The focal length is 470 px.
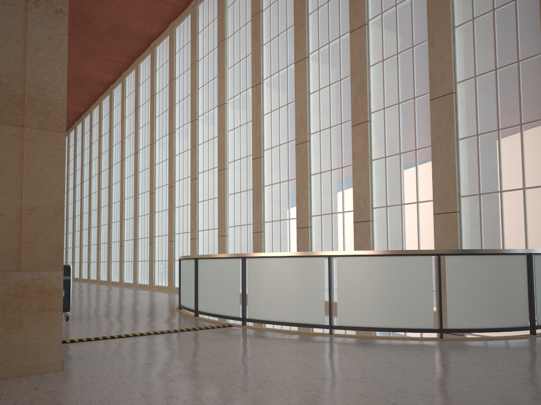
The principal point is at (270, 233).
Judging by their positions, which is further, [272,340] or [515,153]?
[515,153]

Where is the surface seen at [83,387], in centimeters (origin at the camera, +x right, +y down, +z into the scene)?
(-234, 194, 585)

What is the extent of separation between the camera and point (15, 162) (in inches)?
262

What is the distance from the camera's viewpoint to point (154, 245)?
3222cm

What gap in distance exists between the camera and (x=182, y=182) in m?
29.0

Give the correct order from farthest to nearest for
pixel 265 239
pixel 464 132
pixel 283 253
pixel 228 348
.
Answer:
1. pixel 265 239
2. pixel 464 132
3. pixel 283 253
4. pixel 228 348

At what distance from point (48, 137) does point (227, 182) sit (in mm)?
17616

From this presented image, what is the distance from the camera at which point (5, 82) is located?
21.7ft

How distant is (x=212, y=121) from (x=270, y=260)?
17050mm

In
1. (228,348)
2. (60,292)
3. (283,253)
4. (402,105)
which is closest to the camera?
(60,292)

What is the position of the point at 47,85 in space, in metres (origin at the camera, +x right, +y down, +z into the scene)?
(-3.30, -2.18, 6.92)

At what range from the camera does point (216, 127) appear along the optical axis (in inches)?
1009

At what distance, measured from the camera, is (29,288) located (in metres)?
6.63

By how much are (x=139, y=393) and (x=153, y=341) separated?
12.2 feet

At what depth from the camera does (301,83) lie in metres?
19.4

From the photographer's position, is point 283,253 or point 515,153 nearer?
point 283,253

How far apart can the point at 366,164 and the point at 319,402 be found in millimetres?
12268

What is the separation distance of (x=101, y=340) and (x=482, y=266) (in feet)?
25.4

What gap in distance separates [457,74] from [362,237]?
5.94m

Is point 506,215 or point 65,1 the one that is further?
point 506,215

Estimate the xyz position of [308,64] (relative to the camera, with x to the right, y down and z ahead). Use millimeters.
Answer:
(1576, -6966, 19233)

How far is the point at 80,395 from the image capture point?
5.50 meters

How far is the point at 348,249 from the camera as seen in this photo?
1711 cm
